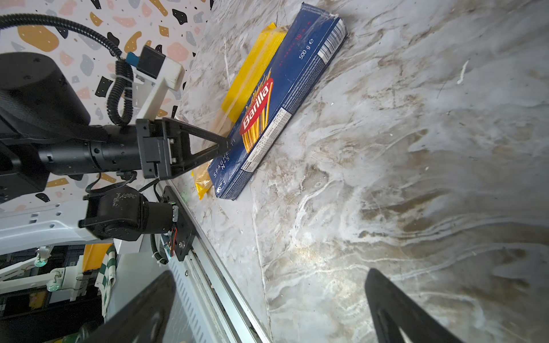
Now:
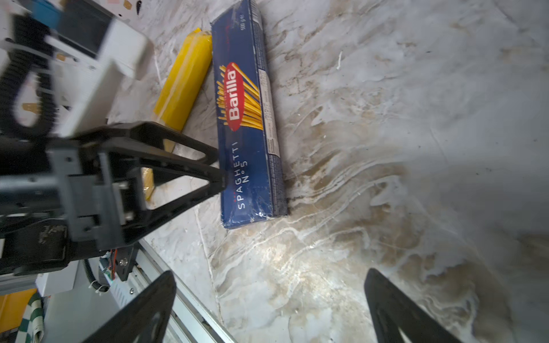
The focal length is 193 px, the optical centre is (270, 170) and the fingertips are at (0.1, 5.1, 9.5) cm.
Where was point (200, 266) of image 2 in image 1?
[253, 272]
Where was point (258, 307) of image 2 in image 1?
[314, 339]
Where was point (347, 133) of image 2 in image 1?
[464, 170]
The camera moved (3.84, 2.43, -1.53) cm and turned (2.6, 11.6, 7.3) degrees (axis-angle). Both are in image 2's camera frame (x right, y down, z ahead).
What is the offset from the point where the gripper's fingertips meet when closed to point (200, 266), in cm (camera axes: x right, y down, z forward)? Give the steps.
In image 1: (253, 272)
Lens distortion: small
Without the rotation = (253, 272) rotated by (-2.6, -11.6, -7.3) degrees = (226, 291)
Parallax in x = 226 - 200 = 26 px
Pixels from centre = 226 - 270 = -44 px
Depth = (focal length * move right - pixels from centre * move ahead) / parallax = (193 * 3.84 - (-44) * (-1.53)) / 26 = (741.12 - 67.32) / 26 = 673.8 / 26 = 25.9 cm
Right of the camera ~ -9.3 cm
Down from the camera ~ 12.0 cm
Offset = (right, down, depth) - fingertips = (-9.3, 12.0, 25.9) - (0.1, 5.1, 9.5) = (-9.4, 6.9, 16.4) cm
Would the fingertips close on that exact spot? no
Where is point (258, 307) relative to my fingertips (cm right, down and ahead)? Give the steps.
In image 1: (314, 339)
Lens distortion: small
Without the rotation = (314, 339) rotated by (-2.6, -11.6, -7.3) degrees = (297, 344)
Parallax in x = 297 - 258 = 39 px
Pixels from centre = 297 - 270 = 27 px
Depth = (focal length * move right - pixels from centre * move ahead) / parallax = (193 * 3.84 - 27 * (-1.53)) / 39 = (741.12 - (-41.31)) / 39 = 782.43 / 39 = 20.1 cm
Right of the camera ~ -1.2 cm
Down from the camera ~ 13.4 cm
Offset = (right, down, depth) - fingertips = (-1.2, 13.4, 20.1) - (0.1, 5.1, 9.5) = (-1.3, 8.3, 10.6) cm
Would the fingertips close on that exact spot? no
